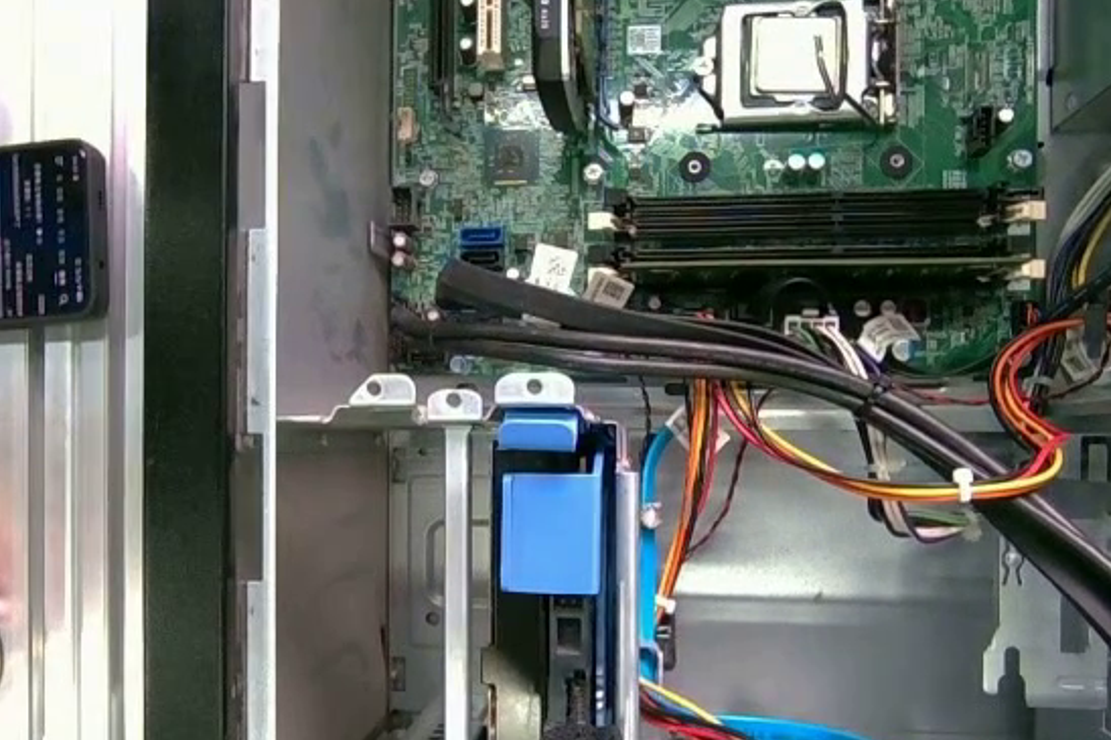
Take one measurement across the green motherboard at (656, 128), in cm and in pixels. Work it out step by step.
Real size ≈ 24.4 cm
Edge pixels: (392, 128), (1039, 128)
Apparent size = 1039 − 392 = 647 px
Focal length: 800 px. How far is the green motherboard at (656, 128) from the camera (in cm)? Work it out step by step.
Depth = focal length × real size ÷ apparent size = 800 × 24.4 ÷ 647 = 30.2 cm
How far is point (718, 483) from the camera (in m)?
0.32
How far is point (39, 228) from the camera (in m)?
0.35
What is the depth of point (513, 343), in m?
0.25
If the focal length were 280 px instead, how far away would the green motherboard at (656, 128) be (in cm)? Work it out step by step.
Depth = focal length × real size ÷ apparent size = 280 × 24.4 ÷ 647 = 10.6 cm
